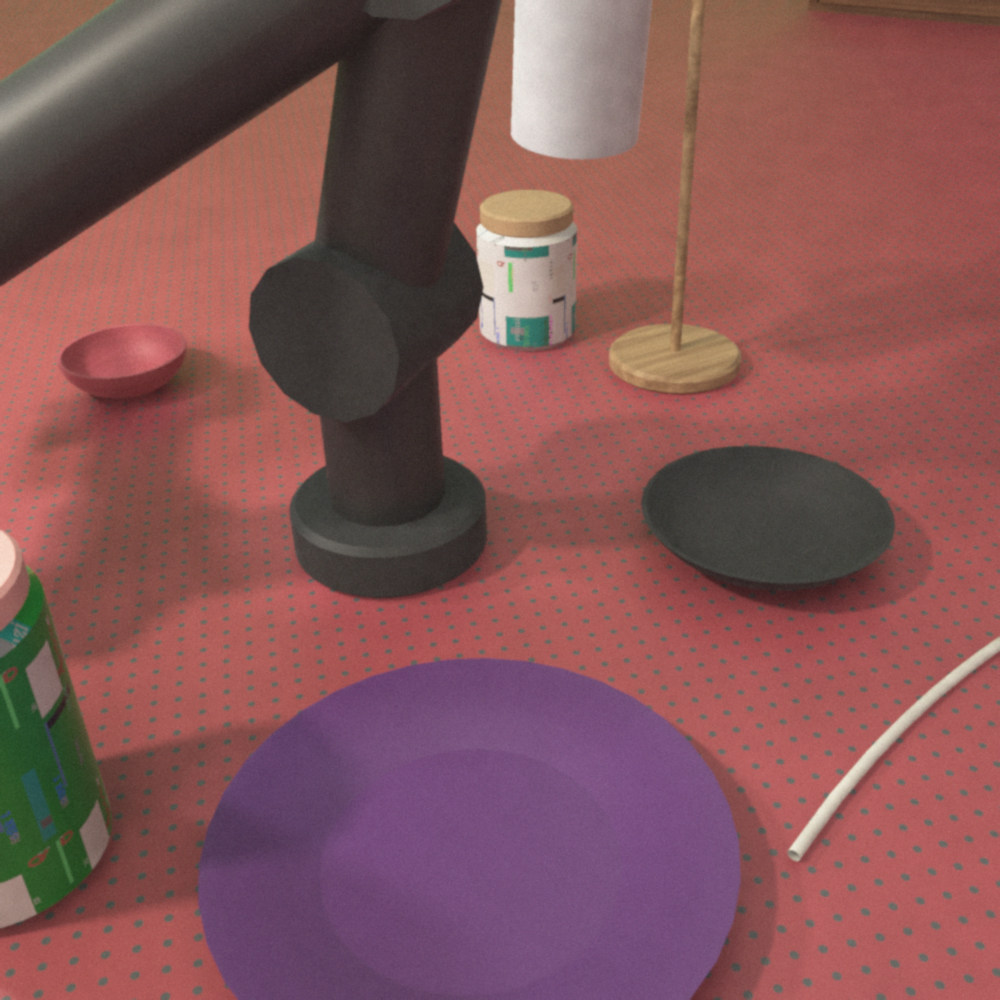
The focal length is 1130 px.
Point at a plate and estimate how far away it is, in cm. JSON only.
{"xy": [470, 845], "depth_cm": 48.4}
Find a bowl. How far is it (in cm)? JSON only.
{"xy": [767, 517], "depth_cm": 68.7}
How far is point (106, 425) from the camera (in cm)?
81.2
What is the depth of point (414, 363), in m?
0.567
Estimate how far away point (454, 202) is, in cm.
54.8
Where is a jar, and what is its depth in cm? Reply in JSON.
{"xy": [527, 269], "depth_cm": 85.5}
